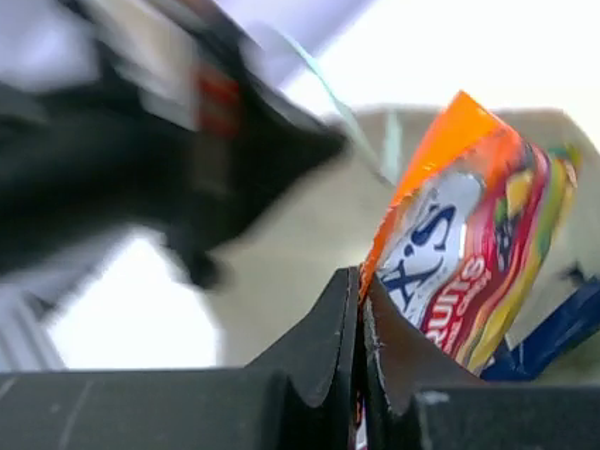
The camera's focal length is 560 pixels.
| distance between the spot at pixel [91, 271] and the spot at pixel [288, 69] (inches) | 13.7 |
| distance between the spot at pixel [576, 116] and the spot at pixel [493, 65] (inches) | 4.5 |
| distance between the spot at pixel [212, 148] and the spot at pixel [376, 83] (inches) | 19.5 |
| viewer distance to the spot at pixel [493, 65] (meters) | 0.584 |
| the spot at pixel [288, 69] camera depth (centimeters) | 71.6 |
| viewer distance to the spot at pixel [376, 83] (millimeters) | 641 |
